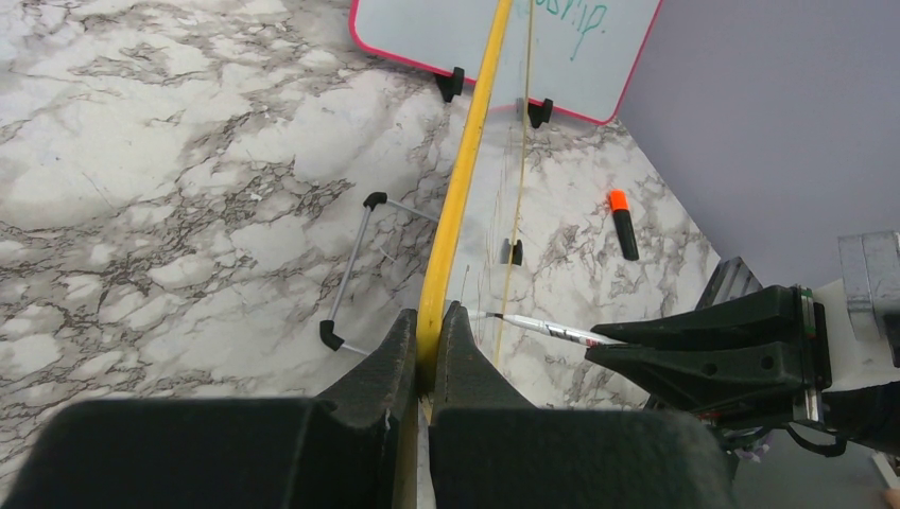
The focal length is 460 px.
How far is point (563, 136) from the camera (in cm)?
66.8
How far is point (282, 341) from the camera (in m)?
0.34
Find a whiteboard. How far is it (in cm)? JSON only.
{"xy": [422, 32], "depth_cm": 50.3}
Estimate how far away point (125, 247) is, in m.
0.30
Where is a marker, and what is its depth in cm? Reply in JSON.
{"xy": [617, 196], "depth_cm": 66.2}
